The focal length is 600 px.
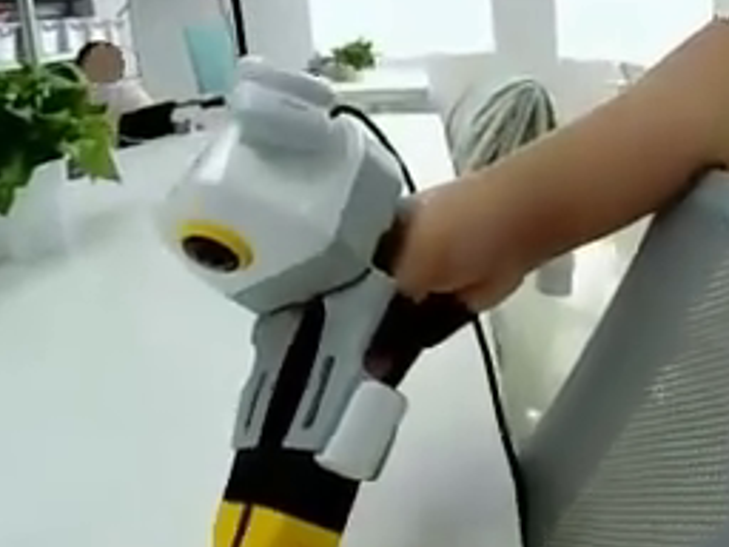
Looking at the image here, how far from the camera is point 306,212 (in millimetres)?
195

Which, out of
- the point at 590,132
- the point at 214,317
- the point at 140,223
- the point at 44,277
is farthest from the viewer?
the point at 140,223

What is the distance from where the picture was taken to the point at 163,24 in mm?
5179

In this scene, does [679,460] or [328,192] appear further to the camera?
[679,460]

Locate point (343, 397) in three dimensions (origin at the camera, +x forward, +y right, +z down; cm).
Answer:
(18.9, -0.7, 3.9)

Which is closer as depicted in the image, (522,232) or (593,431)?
(522,232)

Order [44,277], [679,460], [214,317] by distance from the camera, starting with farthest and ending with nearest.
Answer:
[44,277]
[214,317]
[679,460]

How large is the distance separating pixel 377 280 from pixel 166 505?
0.620 feet

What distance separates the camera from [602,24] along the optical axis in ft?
17.135

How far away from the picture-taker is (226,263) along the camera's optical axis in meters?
0.216

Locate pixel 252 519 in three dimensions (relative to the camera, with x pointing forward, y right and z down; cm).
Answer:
(18.9, -3.8, 8.2)

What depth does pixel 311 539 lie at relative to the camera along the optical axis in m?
0.182

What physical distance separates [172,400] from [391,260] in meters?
0.243

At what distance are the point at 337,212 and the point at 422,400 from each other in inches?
8.55

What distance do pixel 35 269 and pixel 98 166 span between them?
0.158 metres

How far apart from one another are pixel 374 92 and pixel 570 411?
3715mm

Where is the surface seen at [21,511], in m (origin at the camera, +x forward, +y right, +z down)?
(0.289, -0.200, 0.131)

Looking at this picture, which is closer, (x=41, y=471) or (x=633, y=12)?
(x=41, y=471)

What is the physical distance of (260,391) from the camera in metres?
0.235

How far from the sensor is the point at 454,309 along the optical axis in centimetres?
25.5

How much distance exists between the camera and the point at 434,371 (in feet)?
1.368

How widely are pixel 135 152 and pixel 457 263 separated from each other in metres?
1.596

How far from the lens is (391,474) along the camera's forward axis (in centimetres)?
31.8
